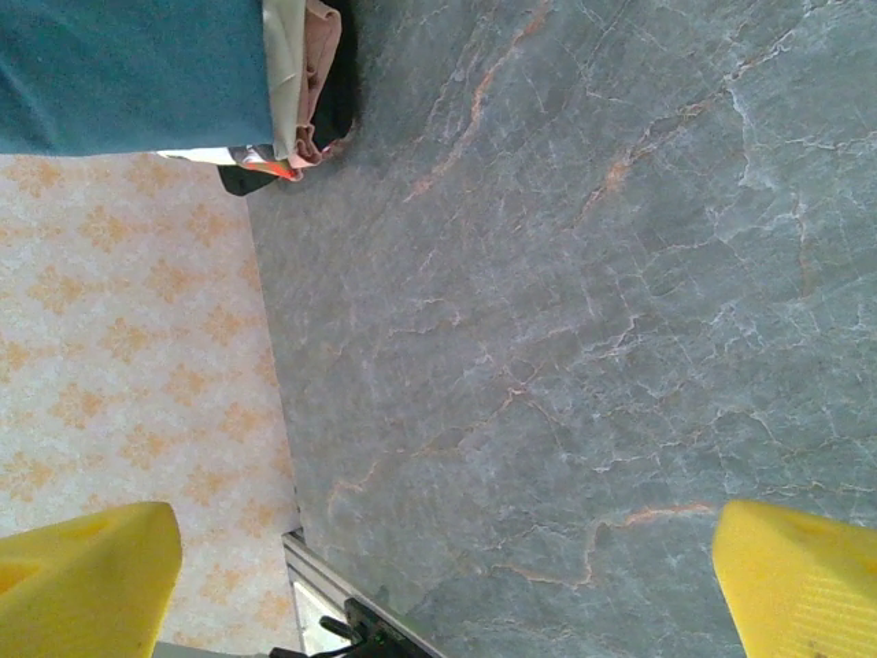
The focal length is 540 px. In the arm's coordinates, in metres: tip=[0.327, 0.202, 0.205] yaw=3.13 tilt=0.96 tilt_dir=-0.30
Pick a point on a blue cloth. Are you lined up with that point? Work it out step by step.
Blue cloth: pixel (102, 76)
Spot straight below the gripper: (842, 355)
Error right in the image: about -0.319 m
Error up in the image: about 0.130 m
Image right, in the arm's axes = (cos(yaw), sin(yaw)) = (cos(3.13), sin(3.13)) = (-1.000, 0.012)
Image up, in the arm's axes = (-sin(yaw), cos(yaw)) = (-0.012, -1.000)
Move = error right * image right + error up * image up = -0.319 * (-1.000, 0.012) + 0.130 * (-0.012, -1.000) = (0.317, -0.134) m
New position = tip + move = (0.327, 0.202) + (0.317, -0.134) = (0.644, 0.068) m
Distance to move = sqrt(0.317^2 + (-0.134)^2) = 0.344 m
Lined up (within 0.02 m)? 0.344 >= 0.02, so no
